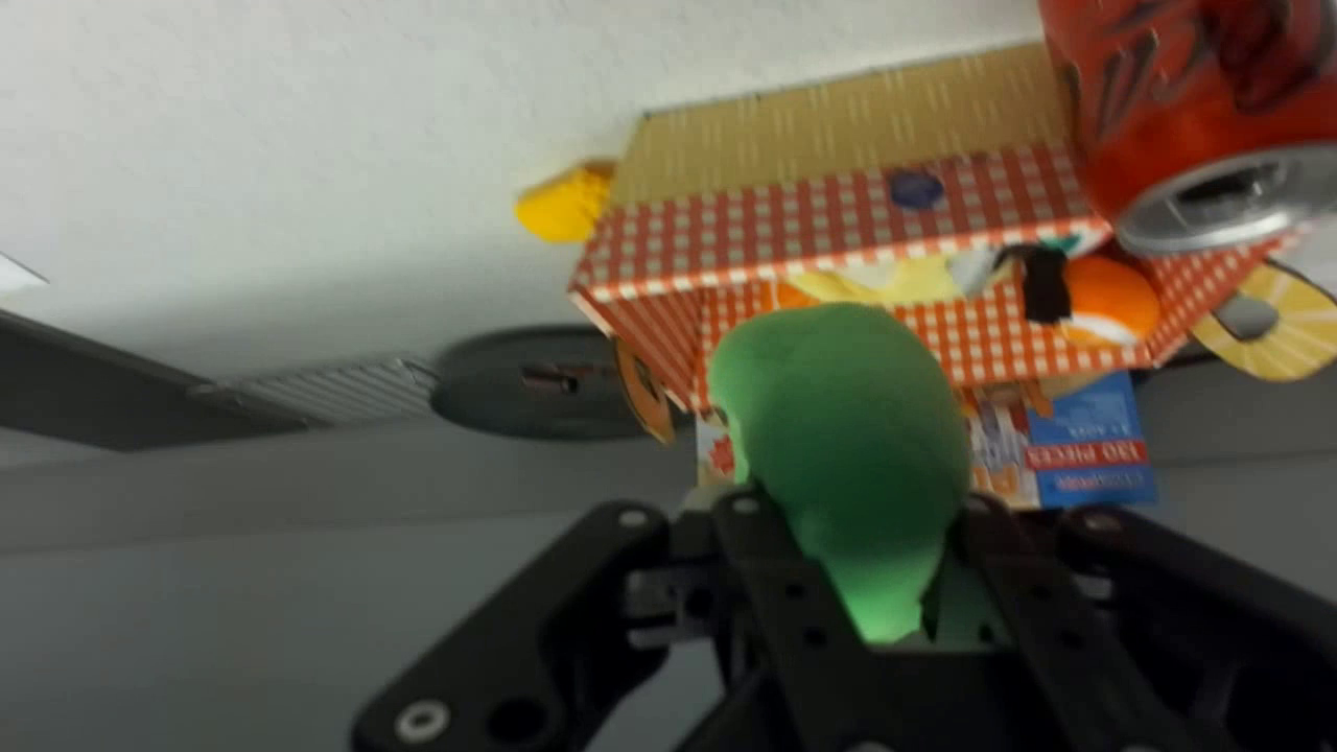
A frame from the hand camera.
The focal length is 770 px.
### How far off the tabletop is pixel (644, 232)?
7.5cm

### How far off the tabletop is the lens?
22.7cm

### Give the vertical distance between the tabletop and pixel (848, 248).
9.5cm

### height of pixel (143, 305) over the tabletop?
0.0cm

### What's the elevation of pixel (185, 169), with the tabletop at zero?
0.0cm

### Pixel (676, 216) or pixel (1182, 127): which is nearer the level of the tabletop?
pixel (676, 216)

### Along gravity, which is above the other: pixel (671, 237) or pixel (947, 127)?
pixel (671, 237)

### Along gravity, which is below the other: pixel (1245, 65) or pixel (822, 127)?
pixel (822, 127)

